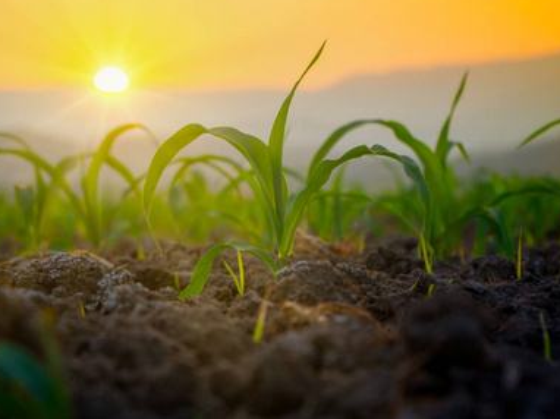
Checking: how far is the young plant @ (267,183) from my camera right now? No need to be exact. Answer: 62 cm
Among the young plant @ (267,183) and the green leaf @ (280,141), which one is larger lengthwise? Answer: The young plant
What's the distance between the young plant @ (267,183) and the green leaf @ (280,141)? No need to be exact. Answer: 4 cm
